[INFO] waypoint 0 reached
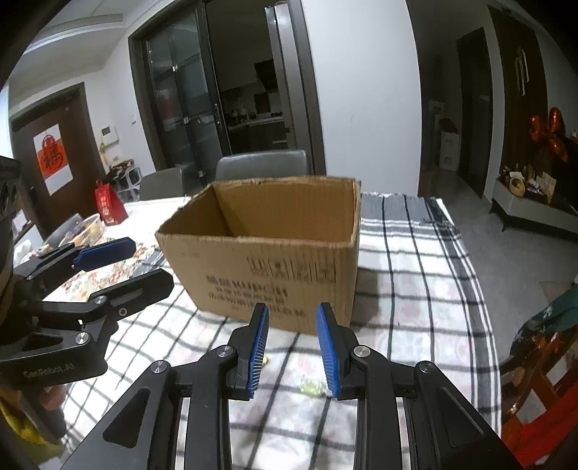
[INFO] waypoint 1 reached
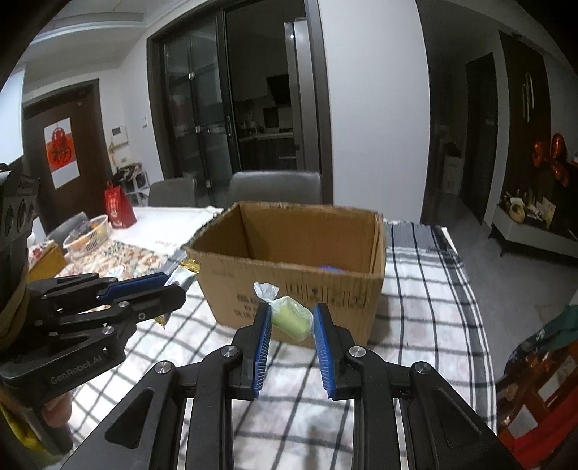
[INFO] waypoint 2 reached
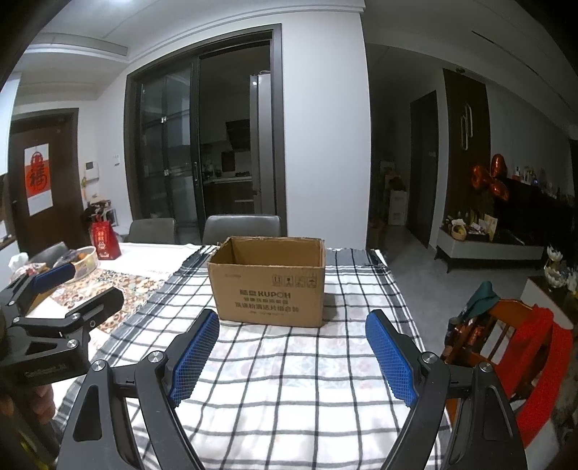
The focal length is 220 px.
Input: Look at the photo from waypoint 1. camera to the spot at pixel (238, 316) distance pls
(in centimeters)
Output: 29.8
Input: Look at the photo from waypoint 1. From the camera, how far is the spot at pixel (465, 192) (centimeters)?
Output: 235.5
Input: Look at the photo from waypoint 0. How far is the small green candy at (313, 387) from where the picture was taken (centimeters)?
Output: 20.6
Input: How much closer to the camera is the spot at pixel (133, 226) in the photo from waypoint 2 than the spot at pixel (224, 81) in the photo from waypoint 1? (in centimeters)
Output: 22.8
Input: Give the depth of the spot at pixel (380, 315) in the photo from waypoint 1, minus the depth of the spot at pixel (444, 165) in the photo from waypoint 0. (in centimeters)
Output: -221.1
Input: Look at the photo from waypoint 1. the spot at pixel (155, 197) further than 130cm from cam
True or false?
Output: False.
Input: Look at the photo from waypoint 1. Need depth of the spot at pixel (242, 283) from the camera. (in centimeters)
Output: 24.7
